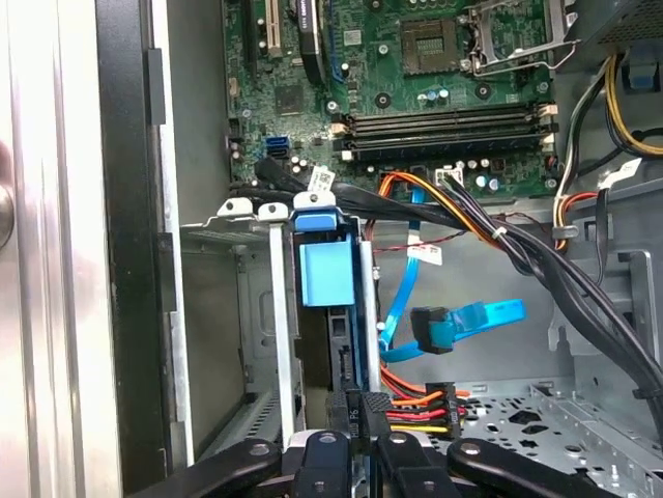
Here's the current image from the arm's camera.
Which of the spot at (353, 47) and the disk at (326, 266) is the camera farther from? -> The spot at (353, 47)
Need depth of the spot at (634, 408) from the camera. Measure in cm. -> 24.2cm
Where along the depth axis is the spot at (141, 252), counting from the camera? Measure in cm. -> 16.0cm
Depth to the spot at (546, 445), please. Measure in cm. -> 22.9cm
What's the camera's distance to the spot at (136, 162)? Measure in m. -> 0.161m
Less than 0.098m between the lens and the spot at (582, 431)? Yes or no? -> No
